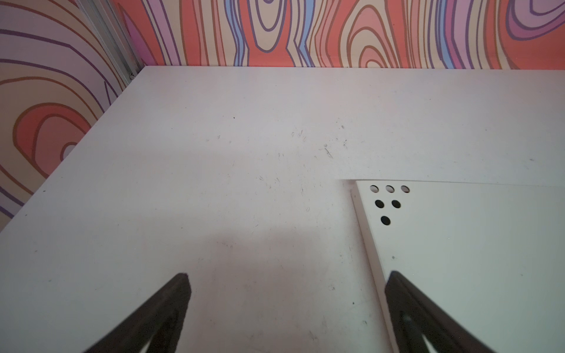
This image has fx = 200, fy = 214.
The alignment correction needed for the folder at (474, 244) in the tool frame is 15 centimetres to the right and 3 centimetres down.
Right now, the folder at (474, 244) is 16 centimetres from the gripper tips.
